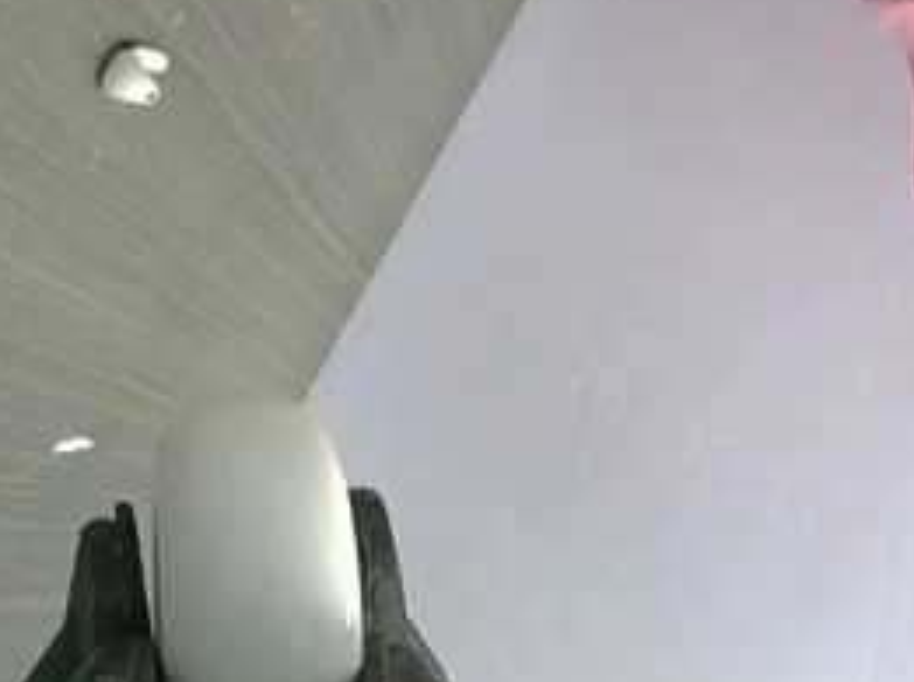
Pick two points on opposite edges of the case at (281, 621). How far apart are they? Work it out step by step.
Physical span ~ 2.0 cm
Endpoints: (154, 629), (364, 616)
Span in pixels = sqrt((364 - 154)**2 + (629 - 616)**2) = 210 px
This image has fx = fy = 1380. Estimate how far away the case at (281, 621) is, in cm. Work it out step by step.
Depth = focal length * physical span / span in pixels = 1380 * 2.0 / 210 = 13.1 cm
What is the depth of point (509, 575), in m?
0.800
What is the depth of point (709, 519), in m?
0.777
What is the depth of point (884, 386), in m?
0.761
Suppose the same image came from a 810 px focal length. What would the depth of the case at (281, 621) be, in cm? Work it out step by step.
Depth = focal length * physical span / span in pixels = 810 * 2.0 / 210 = 7.7 cm
